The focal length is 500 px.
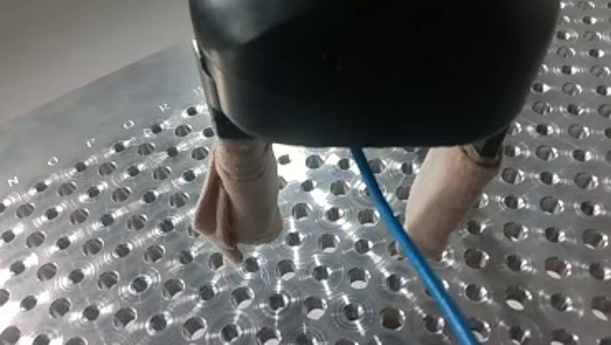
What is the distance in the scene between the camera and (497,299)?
175 mm

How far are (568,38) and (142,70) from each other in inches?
9.17

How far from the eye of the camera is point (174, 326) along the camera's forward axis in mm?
186

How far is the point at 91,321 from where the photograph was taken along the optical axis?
0.192 metres

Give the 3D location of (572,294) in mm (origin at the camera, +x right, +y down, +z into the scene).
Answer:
(93, 43, 172)

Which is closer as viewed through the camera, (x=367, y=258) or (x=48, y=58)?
(x=367, y=258)

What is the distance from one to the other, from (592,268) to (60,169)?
23.6cm

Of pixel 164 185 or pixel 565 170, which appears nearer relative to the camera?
pixel 565 170

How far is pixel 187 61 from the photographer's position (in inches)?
11.52

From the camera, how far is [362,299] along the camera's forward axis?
0.182 metres

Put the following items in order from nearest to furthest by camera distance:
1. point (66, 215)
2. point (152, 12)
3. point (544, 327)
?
point (544, 327) < point (66, 215) < point (152, 12)

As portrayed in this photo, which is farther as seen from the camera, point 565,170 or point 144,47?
point 144,47

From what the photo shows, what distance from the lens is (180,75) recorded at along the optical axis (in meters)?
0.285

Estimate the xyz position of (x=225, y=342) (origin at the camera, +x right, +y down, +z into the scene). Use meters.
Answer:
(-0.029, 0.061, 0.179)

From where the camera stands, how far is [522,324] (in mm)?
168

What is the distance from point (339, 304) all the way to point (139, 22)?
0.777ft

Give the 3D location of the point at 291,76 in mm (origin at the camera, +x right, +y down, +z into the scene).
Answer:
(-2, -15, 82)

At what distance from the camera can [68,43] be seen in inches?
12.70

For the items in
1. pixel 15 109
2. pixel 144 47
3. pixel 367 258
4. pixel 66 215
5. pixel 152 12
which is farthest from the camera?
pixel 152 12

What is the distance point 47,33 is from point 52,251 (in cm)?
18.0

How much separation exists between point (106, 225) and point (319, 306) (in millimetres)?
104

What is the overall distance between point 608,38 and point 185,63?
0.227 metres

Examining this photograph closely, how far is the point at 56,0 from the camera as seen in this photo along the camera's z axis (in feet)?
1.182
